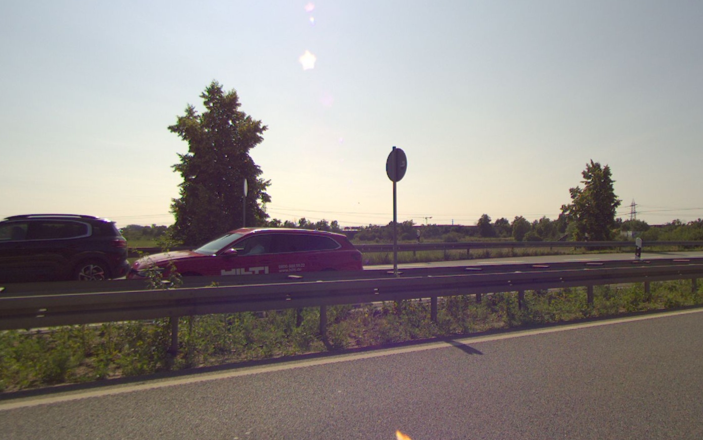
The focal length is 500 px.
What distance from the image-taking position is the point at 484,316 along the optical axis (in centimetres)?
817

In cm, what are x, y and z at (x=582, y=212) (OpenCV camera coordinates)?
(1794, -55, 3823)

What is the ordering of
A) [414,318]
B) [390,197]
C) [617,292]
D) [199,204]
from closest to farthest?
[414,318], [390,197], [617,292], [199,204]

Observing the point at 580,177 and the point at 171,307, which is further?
the point at 580,177

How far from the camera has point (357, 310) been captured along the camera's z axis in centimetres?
862

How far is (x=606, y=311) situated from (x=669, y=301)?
243 cm

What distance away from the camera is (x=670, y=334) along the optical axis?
6823 millimetres

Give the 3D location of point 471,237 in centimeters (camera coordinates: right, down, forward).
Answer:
(597, 84, 2466)

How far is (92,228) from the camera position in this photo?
11.6 meters

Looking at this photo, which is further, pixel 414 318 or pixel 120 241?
pixel 414 318

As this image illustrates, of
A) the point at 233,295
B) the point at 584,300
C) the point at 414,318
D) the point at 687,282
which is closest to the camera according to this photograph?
the point at 233,295

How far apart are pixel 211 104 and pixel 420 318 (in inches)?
682

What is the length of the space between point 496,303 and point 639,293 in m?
4.12

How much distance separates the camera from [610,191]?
38210 mm

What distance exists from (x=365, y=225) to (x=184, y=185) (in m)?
12.2

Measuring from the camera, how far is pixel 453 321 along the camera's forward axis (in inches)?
288

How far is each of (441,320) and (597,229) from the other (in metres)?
35.1

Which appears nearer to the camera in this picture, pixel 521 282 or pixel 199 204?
pixel 521 282

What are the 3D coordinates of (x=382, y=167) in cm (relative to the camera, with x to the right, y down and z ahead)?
(59, -94, 937)

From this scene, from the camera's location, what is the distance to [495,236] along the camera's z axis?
2603 cm

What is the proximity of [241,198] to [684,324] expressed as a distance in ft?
55.3

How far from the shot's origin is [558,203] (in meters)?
40.5

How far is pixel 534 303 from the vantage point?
924 cm
